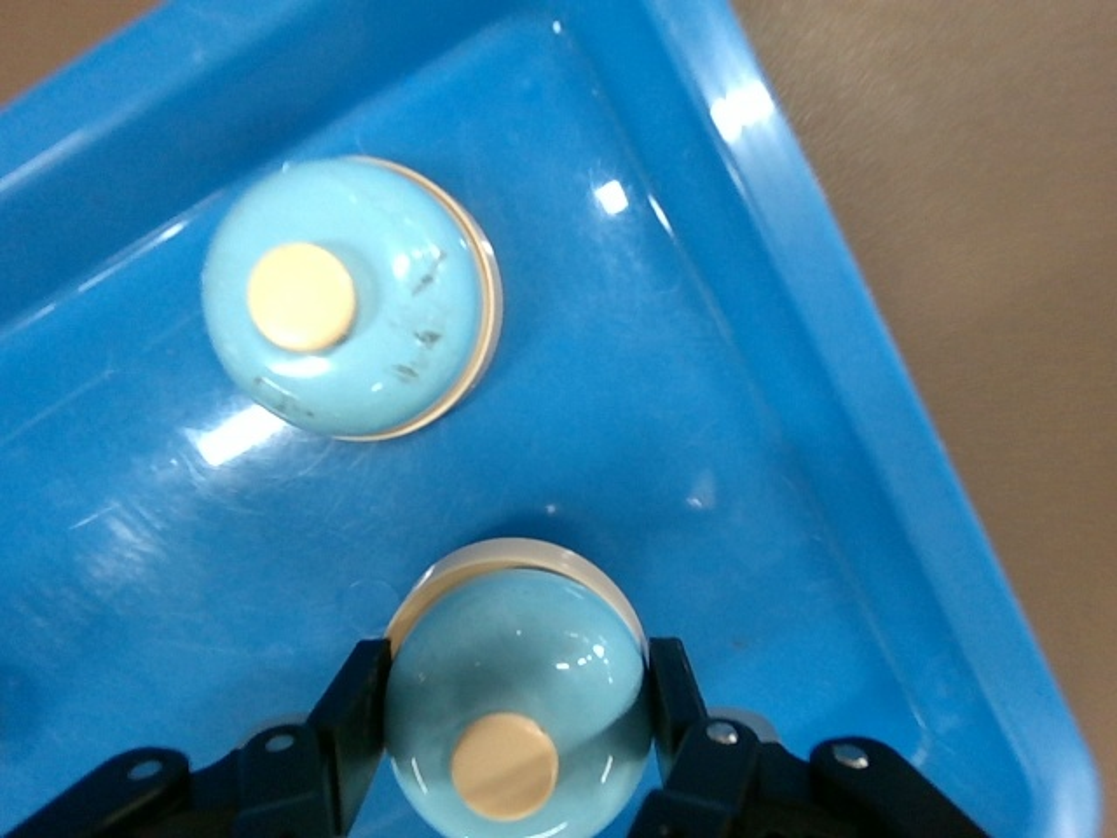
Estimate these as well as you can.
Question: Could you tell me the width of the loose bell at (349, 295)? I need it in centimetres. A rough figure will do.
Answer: About 6 centimetres

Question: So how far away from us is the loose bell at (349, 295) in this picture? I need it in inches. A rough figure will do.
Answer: About 5 inches

